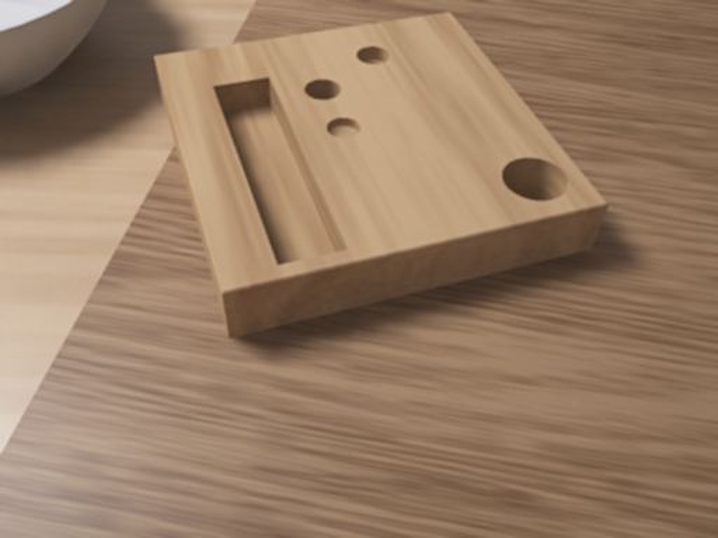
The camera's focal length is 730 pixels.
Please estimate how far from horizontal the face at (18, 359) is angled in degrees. 0°
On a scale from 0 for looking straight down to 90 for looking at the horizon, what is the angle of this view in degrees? 42°
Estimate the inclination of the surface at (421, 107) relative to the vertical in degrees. 90°
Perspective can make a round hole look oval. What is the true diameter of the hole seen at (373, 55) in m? 0.013 m
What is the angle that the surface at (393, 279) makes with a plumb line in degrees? 0°
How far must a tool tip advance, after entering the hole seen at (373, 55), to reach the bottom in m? 0.006 m
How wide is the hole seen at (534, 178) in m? 0.021 m
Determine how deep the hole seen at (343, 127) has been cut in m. 0.003 m
